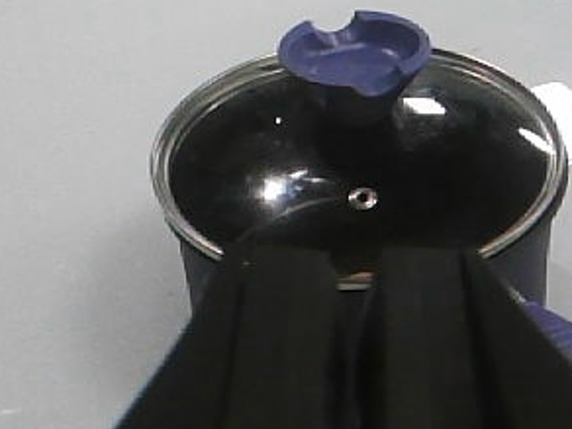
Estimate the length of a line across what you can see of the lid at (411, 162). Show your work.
True size ≈ 16.9 cm
Endpoints: (153, 174), (564, 155)
Apparent size = √((564 − 153)² + (174 − 155)²) = 411 px
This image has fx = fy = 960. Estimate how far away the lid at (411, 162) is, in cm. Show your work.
Depth = focal length × true size ÷ apparent size = 960 × 16.9 ÷ 411 = 39.5 cm
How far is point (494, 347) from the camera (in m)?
0.091
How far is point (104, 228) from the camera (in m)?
0.505
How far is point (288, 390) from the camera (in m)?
0.087
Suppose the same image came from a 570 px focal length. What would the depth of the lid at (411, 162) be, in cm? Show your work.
Depth = focal length × true size ÷ apparent size = 570 × 16.9 ÷ 411 = 23.4 cm
